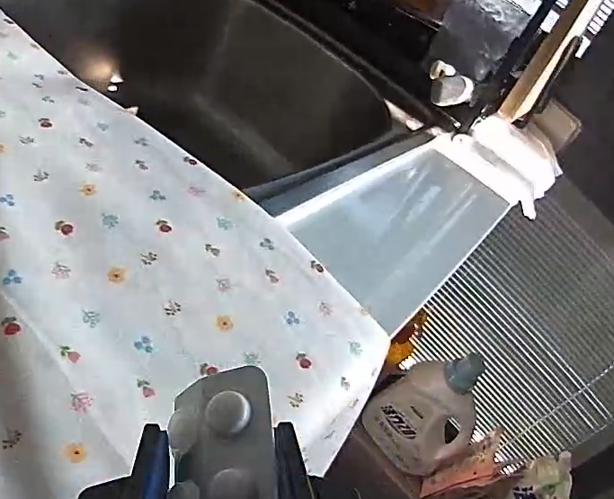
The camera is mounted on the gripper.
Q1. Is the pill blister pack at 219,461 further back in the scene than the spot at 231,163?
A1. No.

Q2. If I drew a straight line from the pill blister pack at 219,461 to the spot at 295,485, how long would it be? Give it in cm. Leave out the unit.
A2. 2.5

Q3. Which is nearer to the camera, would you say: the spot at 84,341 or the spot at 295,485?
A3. spot at 295,485

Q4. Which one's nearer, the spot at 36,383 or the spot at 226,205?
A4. spot at 36,383

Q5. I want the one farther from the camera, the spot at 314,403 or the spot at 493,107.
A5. spot at 493,107

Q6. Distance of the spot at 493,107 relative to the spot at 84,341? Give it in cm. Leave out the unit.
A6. 43.5

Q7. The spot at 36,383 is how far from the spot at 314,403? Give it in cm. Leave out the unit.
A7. 11.7

